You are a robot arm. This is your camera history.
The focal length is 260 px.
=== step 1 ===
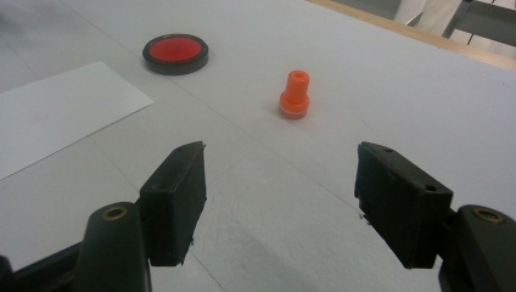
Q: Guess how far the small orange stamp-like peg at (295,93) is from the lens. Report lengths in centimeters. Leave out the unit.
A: 21.9
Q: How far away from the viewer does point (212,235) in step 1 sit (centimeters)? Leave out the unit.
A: 15.7
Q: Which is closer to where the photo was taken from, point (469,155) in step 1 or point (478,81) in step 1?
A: point (469,155) in step 1
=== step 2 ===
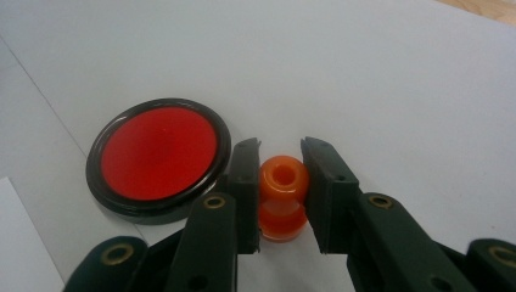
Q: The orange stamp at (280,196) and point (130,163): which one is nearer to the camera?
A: orange stamp at (280,196)
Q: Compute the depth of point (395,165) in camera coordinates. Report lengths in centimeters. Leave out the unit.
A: 13.4
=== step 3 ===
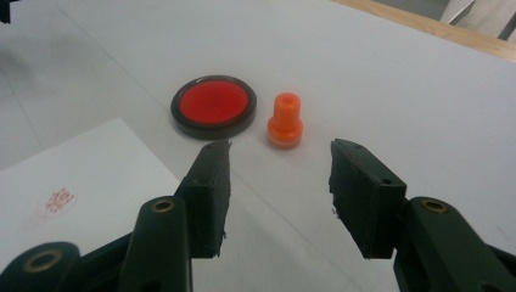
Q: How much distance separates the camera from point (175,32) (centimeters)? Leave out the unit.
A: 32.0
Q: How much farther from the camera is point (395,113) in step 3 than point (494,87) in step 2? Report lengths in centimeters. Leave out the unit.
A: 5.1
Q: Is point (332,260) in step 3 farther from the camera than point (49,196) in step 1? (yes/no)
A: no
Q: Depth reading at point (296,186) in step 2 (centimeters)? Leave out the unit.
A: 8.6
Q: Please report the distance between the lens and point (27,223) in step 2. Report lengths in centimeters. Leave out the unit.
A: 11.8
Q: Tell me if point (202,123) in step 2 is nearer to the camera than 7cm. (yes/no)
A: no
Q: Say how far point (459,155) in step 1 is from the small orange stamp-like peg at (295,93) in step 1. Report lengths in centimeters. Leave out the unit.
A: 14.4
